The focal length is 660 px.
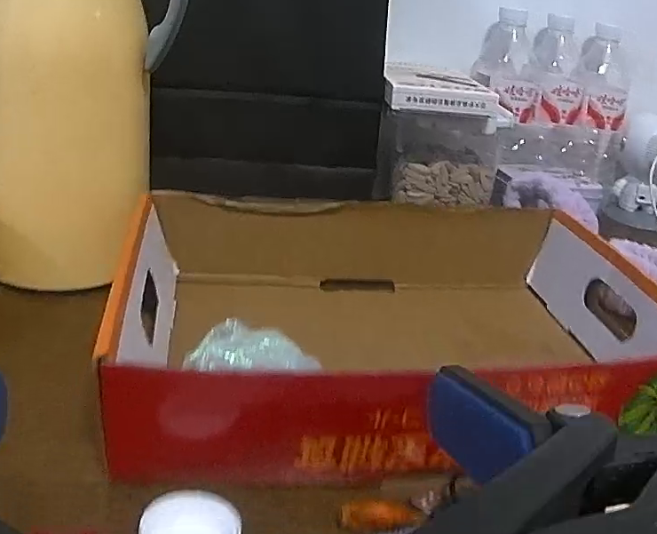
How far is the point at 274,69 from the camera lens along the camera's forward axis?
1.842 feet

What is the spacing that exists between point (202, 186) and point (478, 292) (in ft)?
0.86

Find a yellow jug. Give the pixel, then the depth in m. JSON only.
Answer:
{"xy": [64, 114], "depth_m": 0.404}

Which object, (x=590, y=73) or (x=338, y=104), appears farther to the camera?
(x=590, y=73)

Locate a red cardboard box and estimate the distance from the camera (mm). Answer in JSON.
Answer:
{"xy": [401, 438], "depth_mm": 295}

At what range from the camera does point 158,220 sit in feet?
1.50

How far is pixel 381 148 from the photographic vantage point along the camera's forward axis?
24.94 inches

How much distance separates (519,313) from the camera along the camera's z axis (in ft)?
1.62

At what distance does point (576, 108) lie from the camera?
2.236 ft

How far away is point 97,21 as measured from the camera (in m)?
0.40

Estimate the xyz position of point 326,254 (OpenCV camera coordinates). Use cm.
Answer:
(-0.2, -0.9, 49.7)

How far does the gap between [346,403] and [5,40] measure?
315 millimetres

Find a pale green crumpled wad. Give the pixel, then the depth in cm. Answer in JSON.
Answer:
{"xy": [250, 349], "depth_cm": 30.7}

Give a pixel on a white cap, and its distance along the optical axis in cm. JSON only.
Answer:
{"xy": [190, 522], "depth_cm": 25.3}

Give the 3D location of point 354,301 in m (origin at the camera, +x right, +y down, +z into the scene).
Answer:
(0.020, 0.025, 0.490)

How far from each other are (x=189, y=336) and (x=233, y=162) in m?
0.22

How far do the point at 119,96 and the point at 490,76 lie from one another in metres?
0.41

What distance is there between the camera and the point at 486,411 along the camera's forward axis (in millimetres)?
122

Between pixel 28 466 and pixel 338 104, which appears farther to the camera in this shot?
pixel 338 104

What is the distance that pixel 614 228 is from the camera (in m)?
0.72

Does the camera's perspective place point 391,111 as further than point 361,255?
Yes
